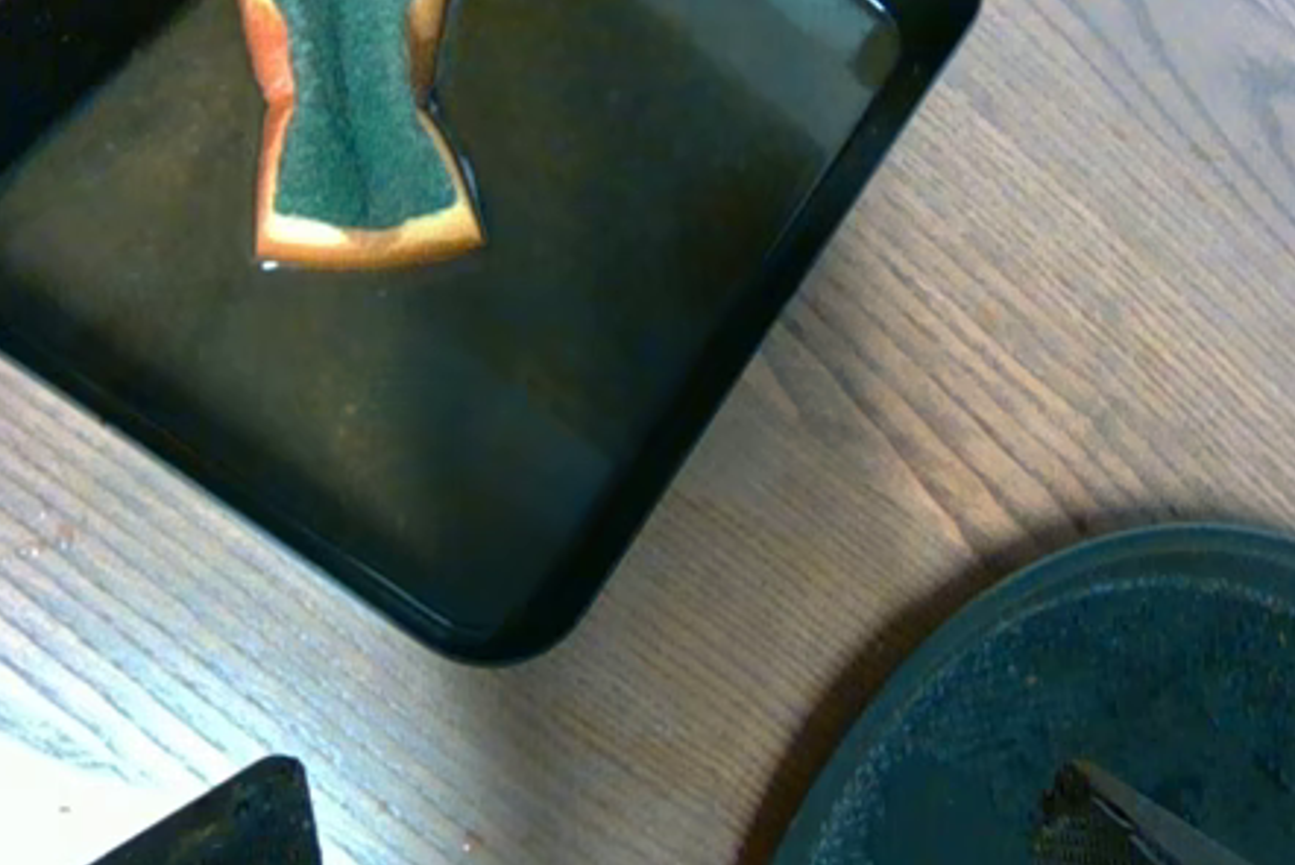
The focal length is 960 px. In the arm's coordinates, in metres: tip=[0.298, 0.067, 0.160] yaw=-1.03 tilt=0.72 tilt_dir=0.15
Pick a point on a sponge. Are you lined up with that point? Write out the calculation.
Sponge: pixel (350, 121)
Going straight down, the gripper lands at: (466, 719)
Error right in the picture: about -0.042 m
Error up in the picture: about 0.148 m
Picture right, in the arm's axes = (cos(yaw), sin(yaw)) = (cos(-1.03), sin(-1.03)) = (0.515, -0.857)
Picture up, in the arm's axes = (-sin(yaw), cos(yaw)) = (0.857, 0.515)
Move = error right * picture right + error up * picture up = -0.042 * (0.515, -0.857) + 0.148 * (0.857, 0.515) = (0.105, 0.112) m
Goal = tip + move = (0.298, 0.067) + (0.105, 0.112) = (0.403, 0.179) m
Distance to move = sqrt(0.105^2 + 0.112^2) = 0.154 m
Lined up (within 0.02 m)? 0.154 >= 0.02, so no
